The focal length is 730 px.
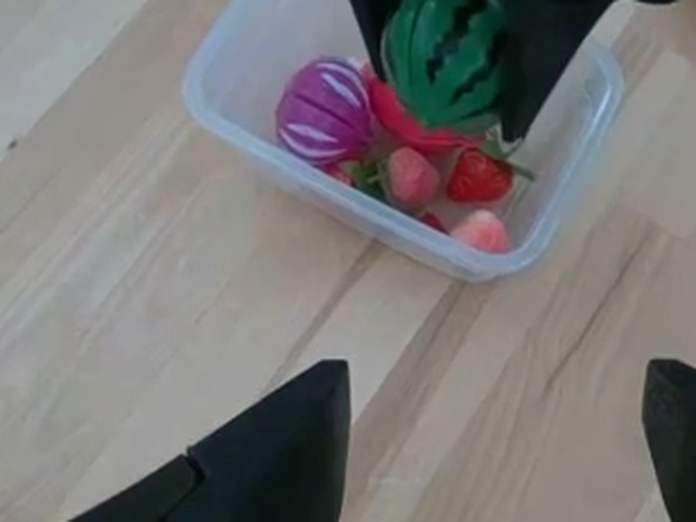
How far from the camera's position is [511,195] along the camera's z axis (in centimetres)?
38.9

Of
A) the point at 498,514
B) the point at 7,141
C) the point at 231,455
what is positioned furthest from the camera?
the point at 7,141

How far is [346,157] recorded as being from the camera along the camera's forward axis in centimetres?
36.4

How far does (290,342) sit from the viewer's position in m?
0.375

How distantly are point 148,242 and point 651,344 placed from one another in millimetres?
267

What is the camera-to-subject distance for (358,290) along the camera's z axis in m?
0.380

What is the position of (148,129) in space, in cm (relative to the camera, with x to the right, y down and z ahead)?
(-10.6, -7.1, 41.2)

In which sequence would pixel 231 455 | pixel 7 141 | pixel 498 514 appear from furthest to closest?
pixel 7 141 > pixel 498 514 > pixel 231 455

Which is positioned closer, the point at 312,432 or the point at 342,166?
the point at 312,432

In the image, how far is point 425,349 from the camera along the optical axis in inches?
14.54

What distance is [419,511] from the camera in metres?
0.348

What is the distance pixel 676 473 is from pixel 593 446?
28.1 cm

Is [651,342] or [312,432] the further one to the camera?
[651,342]

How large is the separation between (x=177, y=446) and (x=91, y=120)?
182mm

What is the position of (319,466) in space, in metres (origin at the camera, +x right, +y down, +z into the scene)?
(-0.003, 0.025, 0.088)

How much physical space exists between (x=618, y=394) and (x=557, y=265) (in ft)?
0.241

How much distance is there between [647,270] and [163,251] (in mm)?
254

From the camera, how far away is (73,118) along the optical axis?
0.416 m

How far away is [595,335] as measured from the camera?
0.366m

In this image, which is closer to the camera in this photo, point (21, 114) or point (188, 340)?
point (188, 340)

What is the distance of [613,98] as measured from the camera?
307mm

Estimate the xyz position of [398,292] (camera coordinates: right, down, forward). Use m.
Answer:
(0.027, 0.016, 0.379)

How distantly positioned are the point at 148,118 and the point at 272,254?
0.342ft
